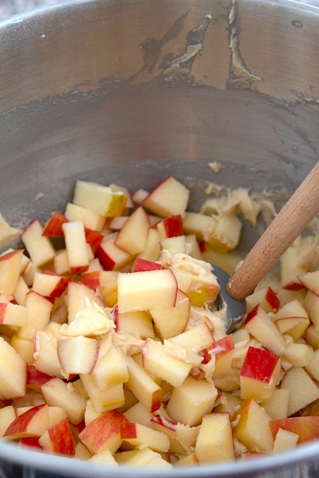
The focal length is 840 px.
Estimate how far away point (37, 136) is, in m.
0.42
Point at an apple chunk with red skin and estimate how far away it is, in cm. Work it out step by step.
Position in the image: (146, 290)
Edge pixels: (117, 294), (176, 286)
Span in pixels = sqrt((176 - 117)^2 + (294 - 286)^2) = 60 px
True span ≈ 2.7 cm
Distance = focal length * true span / span in pixels = 840 * 2.7 / 60 = 37.8 cm
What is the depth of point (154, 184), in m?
0.46
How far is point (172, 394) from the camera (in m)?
0.38
